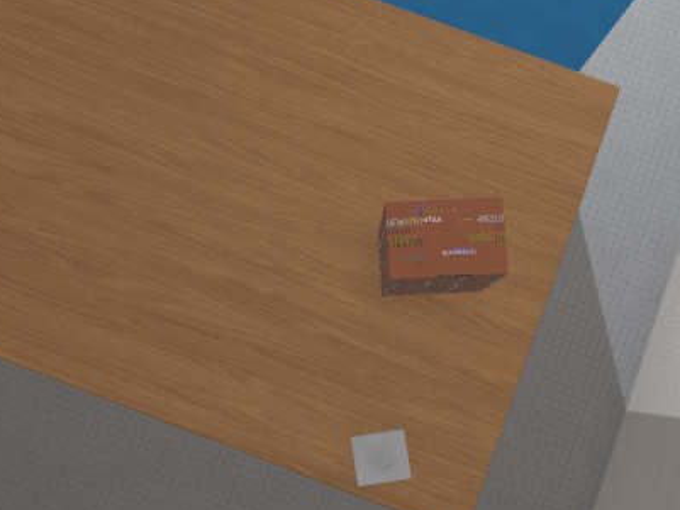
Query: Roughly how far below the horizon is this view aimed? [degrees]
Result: 82°
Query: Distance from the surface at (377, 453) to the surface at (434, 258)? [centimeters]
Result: 27.9 centimetres
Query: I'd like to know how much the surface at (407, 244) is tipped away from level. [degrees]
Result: 0°
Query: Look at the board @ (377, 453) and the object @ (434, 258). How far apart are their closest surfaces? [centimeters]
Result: 15.9 centimetres
